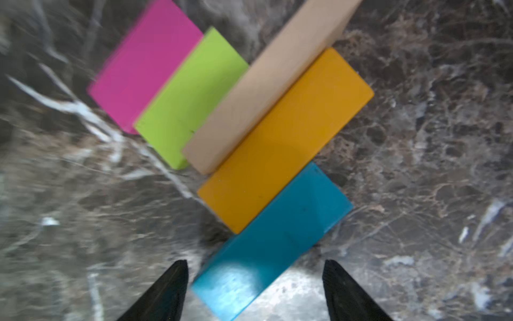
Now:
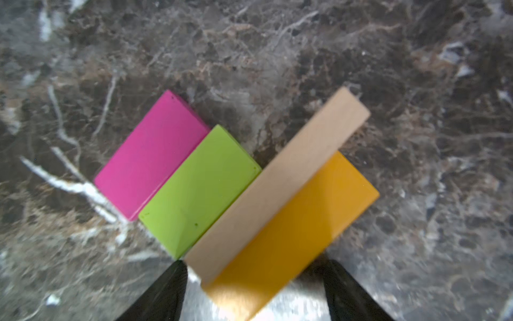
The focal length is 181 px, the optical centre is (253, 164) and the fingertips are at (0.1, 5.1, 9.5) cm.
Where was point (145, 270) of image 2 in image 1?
[140, 188]
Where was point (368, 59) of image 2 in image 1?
out of view
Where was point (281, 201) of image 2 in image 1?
[278, 84]
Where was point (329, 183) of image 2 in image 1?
[324, 80]
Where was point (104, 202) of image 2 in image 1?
[98, 121]
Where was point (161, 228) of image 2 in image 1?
[157, 137]
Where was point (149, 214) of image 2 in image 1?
[145, 124]
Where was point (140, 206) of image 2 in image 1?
[136, 115]
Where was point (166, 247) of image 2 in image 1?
[161, 160]
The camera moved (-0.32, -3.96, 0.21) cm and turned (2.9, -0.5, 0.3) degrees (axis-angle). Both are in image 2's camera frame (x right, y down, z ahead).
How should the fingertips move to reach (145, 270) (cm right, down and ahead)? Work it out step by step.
Same point in image 1: (140, 188)
Lens distortion: small
Corrected for the turn = (140, 188) rotated by (-2.9, 0.5, -0.3) degrees = (141, 198)
Parallax in y = 198 - 270 = -72 px
Pixels from centre = 198 - 164 = 34 px
Depth = (focal length * move down - pixels from centre * move ahead) / parallax = (181 * (-3.96) - 34 * 0.21) / (-72) = (-716.76 - 7.14) / (-72) = -723.9 / (-72) = 10.1 cm
Right of the camera: about -6.1 cm
Down from the camera: about 5.5 cm
From the fingertips = (right, down, depth) - fingertips = (-6.1, 5.5, 10.1) - (0.1, 5.1, 9.5) = (-6.2, 0.4, 0.6) cm
Would the fingertips close on that exact spot? no
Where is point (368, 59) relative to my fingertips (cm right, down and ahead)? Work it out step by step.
Same point in image 1: out of view, so can't triangulate
Depth: about 9.3 cm
Right of the camera: about 6.0 cm
Down from the camera: about -5.1 cm
From the fingertips = (right, down, depth) - fingertips = (6.0, -5.1, 9.3) - (0.1, 5.1, 9.5) = (5.9, -10.2, -0.2) cm
Would the fingertips close on that exact spot? no
